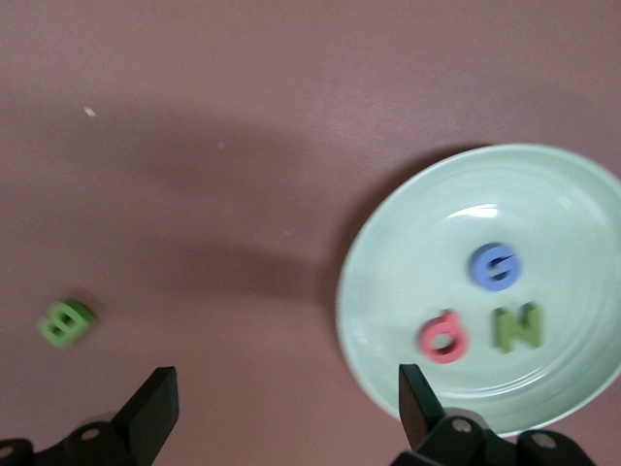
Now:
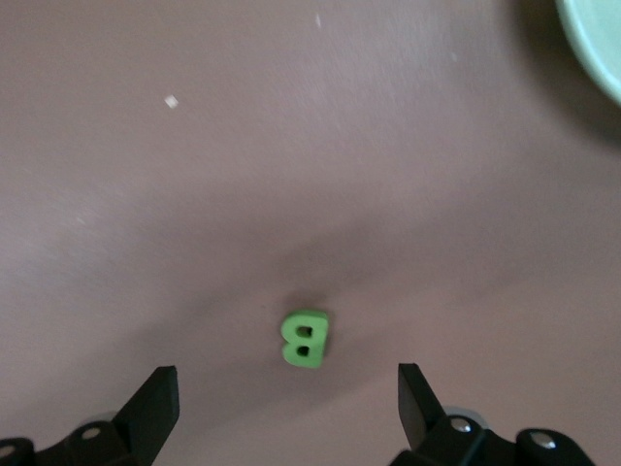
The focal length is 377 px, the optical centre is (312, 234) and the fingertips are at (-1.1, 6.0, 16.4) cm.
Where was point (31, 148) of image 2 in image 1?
out of view
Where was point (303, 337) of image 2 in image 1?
[63, 322]
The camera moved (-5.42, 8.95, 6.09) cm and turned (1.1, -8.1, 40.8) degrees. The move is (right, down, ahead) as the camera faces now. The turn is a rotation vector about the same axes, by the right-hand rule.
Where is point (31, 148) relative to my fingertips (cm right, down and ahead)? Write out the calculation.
In image 1: out of view, so can't triangulate
Depth ≈ 18.9 cm
Right of the camera ≈ -14.3 cm
Down from the camera ≈ -4.4 cm
Offset = (right, down, depth) - fingertips = (-14.3, -4.4, 18.9) - (-1.1, 6.0, 16.4) = (-13.2, -10.4, 2.5) cm
Between the fingers? no
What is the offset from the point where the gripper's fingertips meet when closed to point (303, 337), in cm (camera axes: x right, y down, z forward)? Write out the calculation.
In image 1: (63, 322)
Lens distortion: small
Corrected for the turn = (63, 322) rotated by (-1.1, 8.1, -40.8) degrees = (238, 440)
Parallax in y = 440 - 337 = 103 px
Pixels from centre = 440 - 234 = 206 px
Depth = (focal length · move down - pixels from centre · move ahead) / parallax = (377 · 8.95 - 206 · 6.09) / 103 = (3374.15 - 1254.54) / 103 = 2119.61 / 103 = 20.6 cm
Right of the camera = (x - centre x) · depth / focal length = (303 - 312) · 20.6 / 377 = -0.5 cm
Down from the camera = (y - centre y) · depth / focal length = (337 - 234) · 20.6 / 377 = 5.6 cm
Offset = (right, down, depth) - fingertips = (-0.5, 5.6, 20.6) - (-1.1, 6.0, 16.4) = (0.6, -0.4, 4.2) cm
Between the fingers? no
